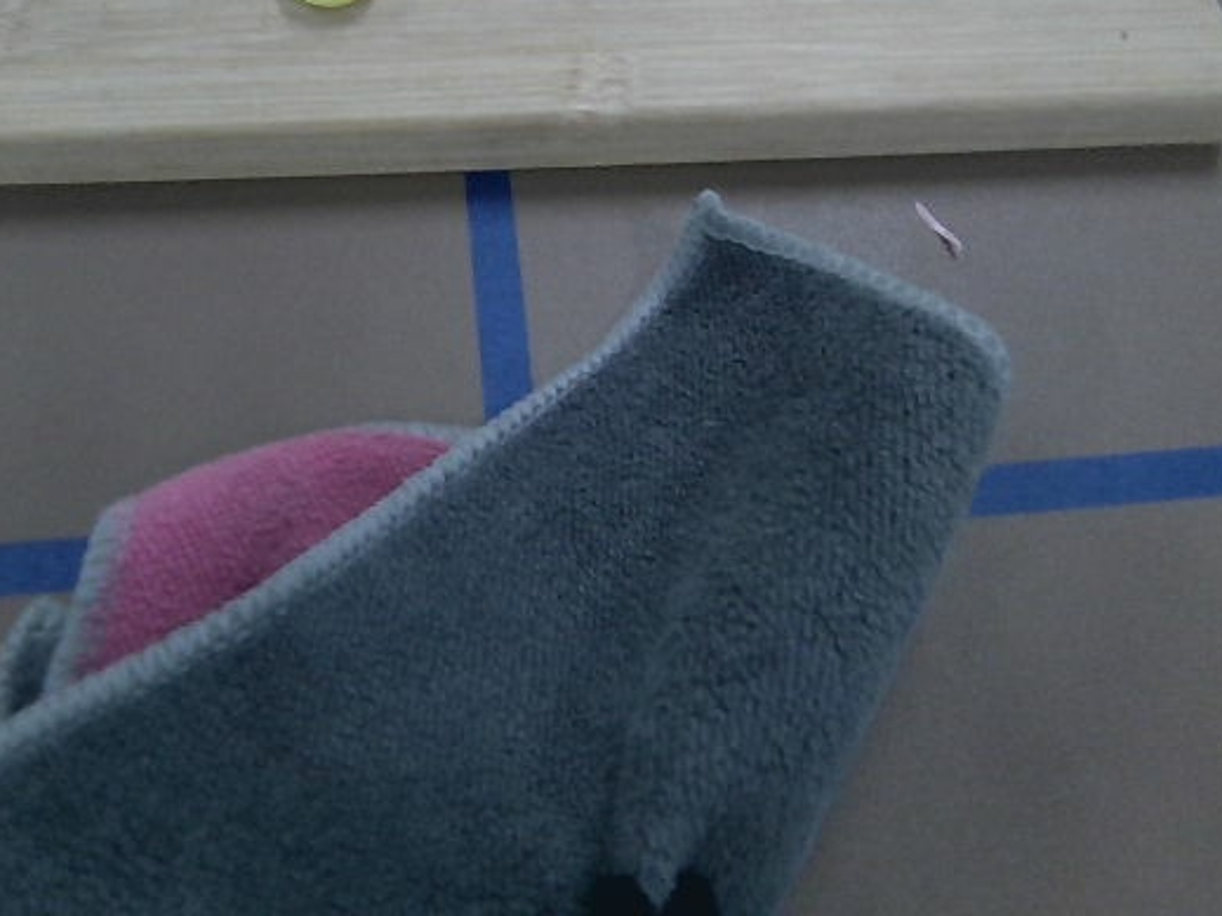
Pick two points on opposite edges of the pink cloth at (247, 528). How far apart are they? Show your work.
True span ≈ 2.2 cm
Edges: (209, 463), (272, 571)
Span in the image = √((272 - 209)² + (571 - 463)²) = 125 px
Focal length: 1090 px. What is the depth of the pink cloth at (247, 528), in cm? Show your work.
Distance = focal length · true span / span in the image = 1090 · 2.2 / 125 = 19.2 cm
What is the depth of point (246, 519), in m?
0.182
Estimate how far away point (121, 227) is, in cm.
23.3
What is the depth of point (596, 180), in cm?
24.0
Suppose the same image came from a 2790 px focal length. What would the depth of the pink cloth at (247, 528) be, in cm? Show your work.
Distance = focal length · true span / span in the image = 2790 · 2.2 / 125 = 49.1 cm
